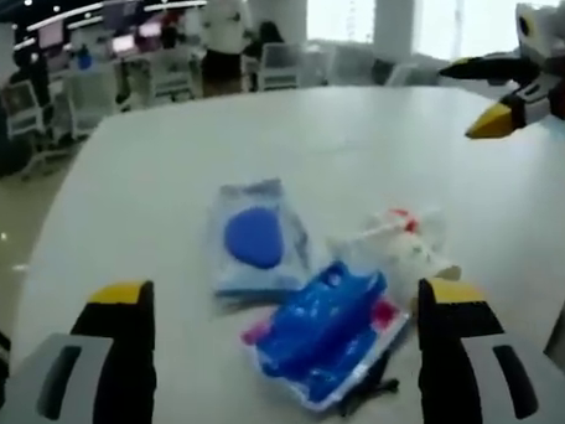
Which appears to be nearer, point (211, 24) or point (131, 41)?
point (211, 24)

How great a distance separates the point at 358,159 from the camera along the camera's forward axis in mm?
551

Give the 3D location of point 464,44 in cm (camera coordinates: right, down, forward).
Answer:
(182.0, -156.7, 172.9)

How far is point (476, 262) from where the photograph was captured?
1.006ft

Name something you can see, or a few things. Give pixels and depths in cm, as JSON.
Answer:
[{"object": "wrapped paper cup", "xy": [404, 253], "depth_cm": 26.9}, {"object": "blue disc", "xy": [253, 238], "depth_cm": 34.5}, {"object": "white table", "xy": [175, 167], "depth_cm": 50.9}, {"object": "blue packet", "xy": [326, 325], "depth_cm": 20.5}]

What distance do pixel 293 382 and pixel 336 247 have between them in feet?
0.594

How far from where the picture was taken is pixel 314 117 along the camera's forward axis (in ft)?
2.532

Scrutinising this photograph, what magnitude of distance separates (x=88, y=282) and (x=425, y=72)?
315.4cm

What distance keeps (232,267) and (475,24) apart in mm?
2865

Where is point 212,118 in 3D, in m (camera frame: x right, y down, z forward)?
(-0.219, -0.285, 0.758)

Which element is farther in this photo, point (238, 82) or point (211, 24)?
point (238, 82)

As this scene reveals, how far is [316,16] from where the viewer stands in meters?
3.511

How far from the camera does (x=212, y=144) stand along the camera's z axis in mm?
604

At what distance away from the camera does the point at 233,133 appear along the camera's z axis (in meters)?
0.655

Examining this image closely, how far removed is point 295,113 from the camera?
0.795 metres

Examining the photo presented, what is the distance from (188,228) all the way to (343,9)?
4078mm

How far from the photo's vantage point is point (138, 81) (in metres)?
2.634
